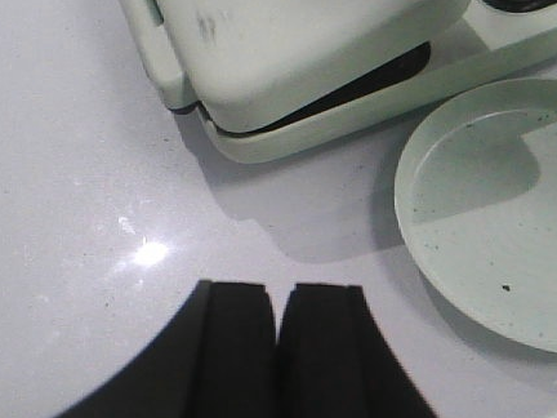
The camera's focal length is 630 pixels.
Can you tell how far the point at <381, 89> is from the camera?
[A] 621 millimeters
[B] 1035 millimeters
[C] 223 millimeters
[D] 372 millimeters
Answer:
D
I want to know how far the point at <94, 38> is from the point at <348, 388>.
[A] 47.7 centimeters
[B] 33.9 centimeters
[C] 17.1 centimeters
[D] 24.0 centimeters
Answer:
A
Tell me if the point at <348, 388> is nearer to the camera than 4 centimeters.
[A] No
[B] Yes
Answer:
A
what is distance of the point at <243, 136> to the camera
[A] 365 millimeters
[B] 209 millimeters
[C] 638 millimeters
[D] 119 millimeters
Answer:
A
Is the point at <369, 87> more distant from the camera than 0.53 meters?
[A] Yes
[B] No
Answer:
B
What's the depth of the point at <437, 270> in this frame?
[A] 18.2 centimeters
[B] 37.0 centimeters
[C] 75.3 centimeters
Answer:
B
